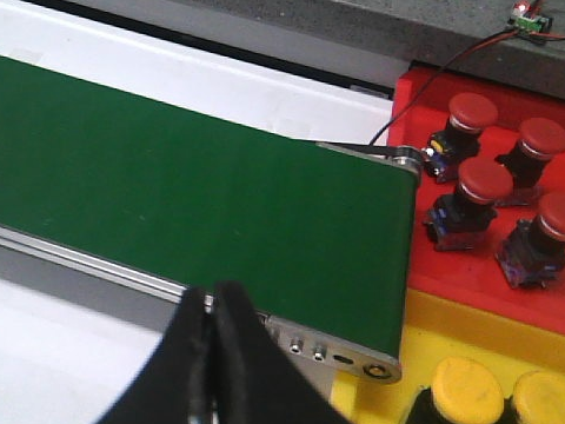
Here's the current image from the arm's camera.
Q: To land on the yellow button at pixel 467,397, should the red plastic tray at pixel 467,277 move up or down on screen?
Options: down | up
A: down
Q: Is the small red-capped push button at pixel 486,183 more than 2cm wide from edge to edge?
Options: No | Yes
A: Yes
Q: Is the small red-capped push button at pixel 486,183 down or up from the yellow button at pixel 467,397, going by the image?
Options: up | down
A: up
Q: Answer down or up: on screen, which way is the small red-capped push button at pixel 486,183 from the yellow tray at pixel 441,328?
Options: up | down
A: up
